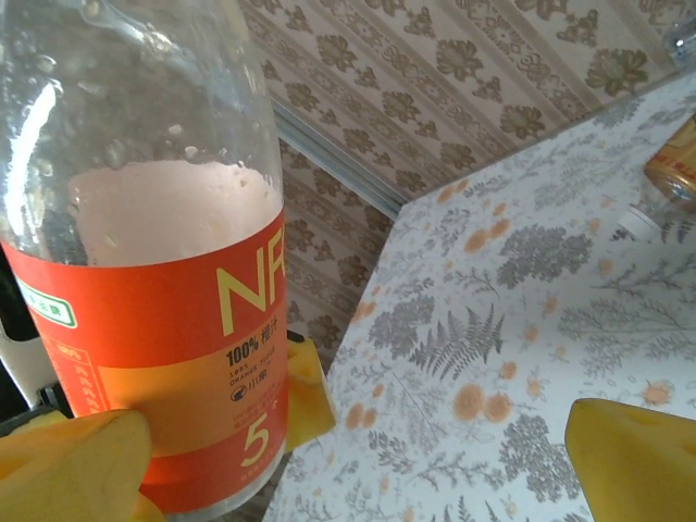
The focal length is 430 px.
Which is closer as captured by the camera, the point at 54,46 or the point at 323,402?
the point at 54,46

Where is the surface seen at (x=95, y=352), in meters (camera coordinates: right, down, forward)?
(-0.051, 0.019, 0.085)

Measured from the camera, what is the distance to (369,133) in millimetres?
801

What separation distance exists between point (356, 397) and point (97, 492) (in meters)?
0.590

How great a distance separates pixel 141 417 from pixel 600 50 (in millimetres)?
598

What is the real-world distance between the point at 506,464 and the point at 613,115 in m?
0.415

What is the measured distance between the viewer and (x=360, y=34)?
618 millimetres

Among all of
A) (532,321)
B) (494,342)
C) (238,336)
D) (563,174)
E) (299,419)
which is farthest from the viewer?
(563,174)

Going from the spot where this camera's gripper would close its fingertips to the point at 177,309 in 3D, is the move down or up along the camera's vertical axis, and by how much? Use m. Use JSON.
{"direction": "up", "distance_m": 0.026}

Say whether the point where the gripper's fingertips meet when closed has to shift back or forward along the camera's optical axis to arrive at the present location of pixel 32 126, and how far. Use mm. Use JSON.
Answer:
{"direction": "back", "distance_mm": 22}

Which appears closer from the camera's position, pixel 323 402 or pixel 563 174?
pixel 323 402

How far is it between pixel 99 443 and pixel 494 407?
0.403 metres

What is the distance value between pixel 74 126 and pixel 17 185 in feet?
0.047

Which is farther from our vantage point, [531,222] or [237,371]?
[531,222]

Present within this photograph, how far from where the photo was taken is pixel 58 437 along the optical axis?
0.074m

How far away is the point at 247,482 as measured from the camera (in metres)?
0.110

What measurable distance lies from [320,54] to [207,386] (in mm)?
690

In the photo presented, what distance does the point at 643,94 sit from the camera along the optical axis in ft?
1.588

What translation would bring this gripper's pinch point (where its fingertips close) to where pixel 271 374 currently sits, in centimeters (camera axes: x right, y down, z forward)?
(-2.1, -0.7, 1.4)

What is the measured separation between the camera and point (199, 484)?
0.333ft

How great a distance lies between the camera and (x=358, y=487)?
520 mm

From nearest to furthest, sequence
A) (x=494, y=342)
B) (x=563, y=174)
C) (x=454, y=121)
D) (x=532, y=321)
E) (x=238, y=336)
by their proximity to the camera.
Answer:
(x=238, y=336) → (x=532, y=321) → (x=494, y=342) → (x=563, y=174) → (x=454, y=121)

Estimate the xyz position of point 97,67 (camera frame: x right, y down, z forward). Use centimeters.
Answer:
(-4.4, -3.3, 7.2)

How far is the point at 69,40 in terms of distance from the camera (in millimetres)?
71

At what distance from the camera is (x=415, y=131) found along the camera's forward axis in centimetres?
74.3

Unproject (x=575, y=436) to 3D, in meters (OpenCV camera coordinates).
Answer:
(0.048, 0.038, 0.091)

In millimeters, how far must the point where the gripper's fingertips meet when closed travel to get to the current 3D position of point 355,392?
579
